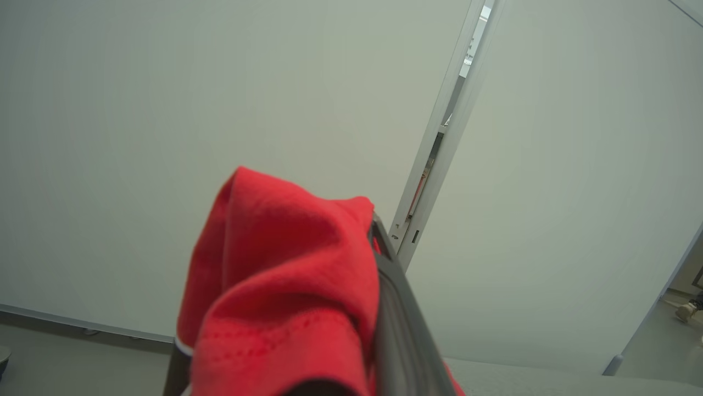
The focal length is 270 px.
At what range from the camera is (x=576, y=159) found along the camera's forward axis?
68.3 cm

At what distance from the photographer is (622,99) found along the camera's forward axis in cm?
65.6

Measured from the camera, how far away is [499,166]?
0.661 metres

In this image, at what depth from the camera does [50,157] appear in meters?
0.514

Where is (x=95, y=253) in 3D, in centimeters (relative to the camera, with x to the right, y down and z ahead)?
(-57.0, 12.6, 57.7)

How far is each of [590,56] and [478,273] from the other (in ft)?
1.983

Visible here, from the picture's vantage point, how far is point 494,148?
646 mm

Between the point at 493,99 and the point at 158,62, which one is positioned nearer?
the point at 158,62

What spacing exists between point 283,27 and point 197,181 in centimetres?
35.9

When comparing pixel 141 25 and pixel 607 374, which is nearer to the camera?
pixel 141 25

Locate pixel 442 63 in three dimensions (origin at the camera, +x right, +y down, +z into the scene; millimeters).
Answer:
(202, -292, 583)

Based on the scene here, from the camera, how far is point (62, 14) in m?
0.447

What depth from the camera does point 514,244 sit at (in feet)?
2.383

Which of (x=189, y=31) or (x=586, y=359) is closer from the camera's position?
(x=189, y=31)

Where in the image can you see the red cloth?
(285,286)

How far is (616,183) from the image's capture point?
722mm

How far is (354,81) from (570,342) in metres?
1.067

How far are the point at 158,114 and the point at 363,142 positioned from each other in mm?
421
